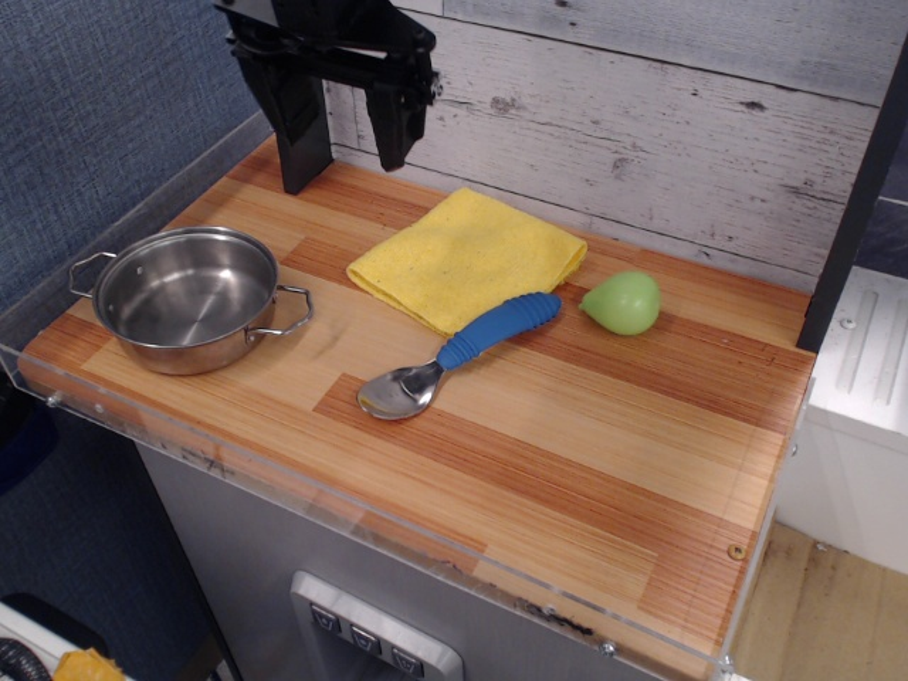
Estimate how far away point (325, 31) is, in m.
0.339
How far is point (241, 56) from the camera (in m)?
0.369
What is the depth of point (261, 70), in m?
0.370
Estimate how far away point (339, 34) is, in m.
0.342
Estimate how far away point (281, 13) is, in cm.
34.2
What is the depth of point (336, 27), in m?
0.339
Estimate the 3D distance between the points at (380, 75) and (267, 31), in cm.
6.1
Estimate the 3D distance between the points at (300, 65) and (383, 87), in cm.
4.9
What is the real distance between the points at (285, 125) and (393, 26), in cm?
8.1
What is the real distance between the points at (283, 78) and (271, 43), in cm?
1.6
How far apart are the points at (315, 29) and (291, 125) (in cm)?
6.8
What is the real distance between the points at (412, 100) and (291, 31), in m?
0.055
